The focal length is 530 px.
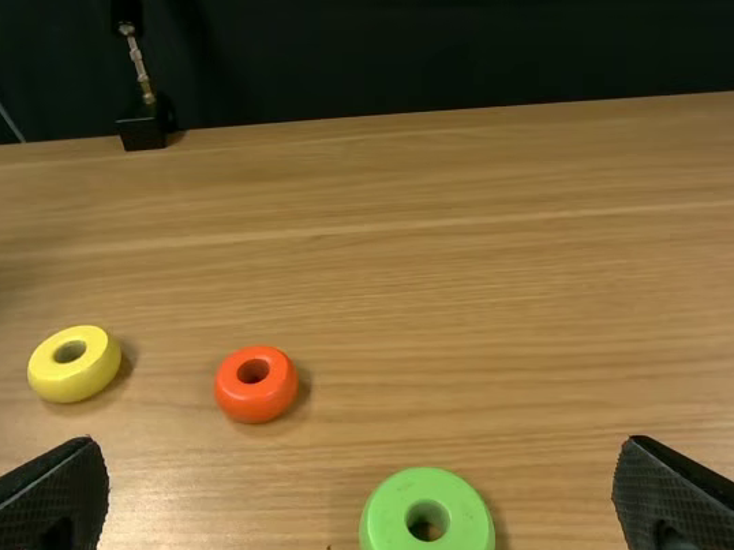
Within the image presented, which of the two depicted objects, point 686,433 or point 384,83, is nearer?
point 686,433

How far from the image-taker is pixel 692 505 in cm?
7.3

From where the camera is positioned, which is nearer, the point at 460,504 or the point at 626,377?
the point at 460,504

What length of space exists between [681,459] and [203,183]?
0.475 meters

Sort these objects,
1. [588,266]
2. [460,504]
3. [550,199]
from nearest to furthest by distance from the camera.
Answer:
[460,504], [588,266], [550,199]

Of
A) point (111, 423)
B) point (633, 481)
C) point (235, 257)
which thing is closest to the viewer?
point (633, 481)

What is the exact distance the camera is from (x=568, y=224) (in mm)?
405

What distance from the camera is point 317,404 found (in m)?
0.283

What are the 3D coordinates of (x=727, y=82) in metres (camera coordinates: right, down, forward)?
(0.440, -0.235, 0.647)

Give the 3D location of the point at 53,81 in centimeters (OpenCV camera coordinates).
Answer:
(-41.4, -25.7, 68.4)

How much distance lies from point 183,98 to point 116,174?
212 mm

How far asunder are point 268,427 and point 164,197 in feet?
0.948

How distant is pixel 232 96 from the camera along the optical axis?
68.5 cm

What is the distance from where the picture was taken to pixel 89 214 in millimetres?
463

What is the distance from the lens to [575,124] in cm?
54.9

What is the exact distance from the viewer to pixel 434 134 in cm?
55.2

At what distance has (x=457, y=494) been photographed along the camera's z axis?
0.713 feet

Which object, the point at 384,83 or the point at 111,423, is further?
the point at 384,83

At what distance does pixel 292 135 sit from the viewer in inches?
22.52

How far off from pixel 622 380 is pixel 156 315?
28.5cm

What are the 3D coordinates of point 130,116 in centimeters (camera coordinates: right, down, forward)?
(-25.2, -16.9, 55.6)

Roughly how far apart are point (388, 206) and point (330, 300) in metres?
0.123

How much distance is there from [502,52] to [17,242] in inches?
21.95
